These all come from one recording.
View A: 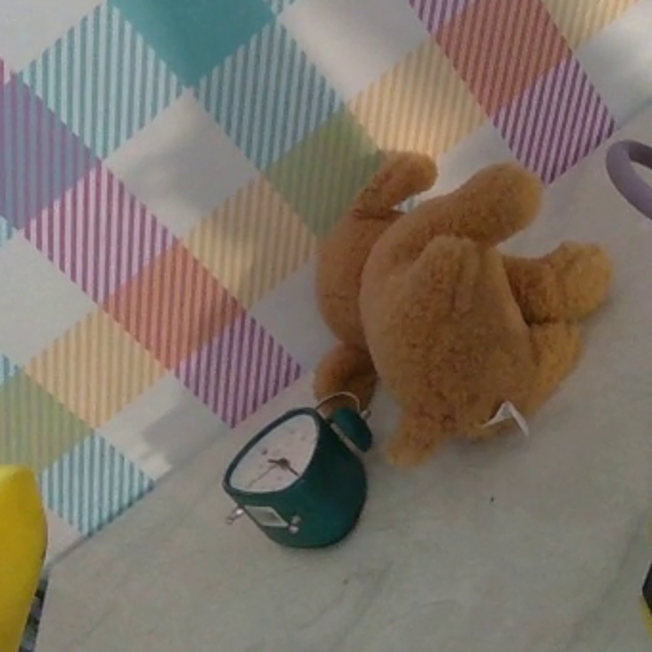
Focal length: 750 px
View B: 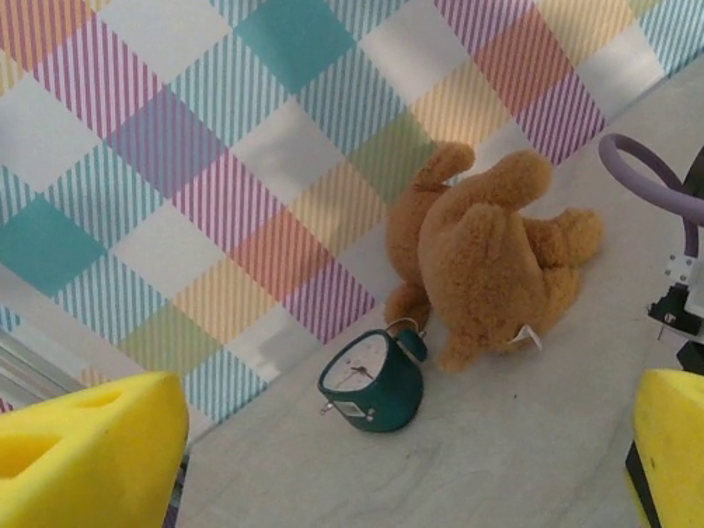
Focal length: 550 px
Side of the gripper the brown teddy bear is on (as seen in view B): right
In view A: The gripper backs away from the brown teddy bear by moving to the left.
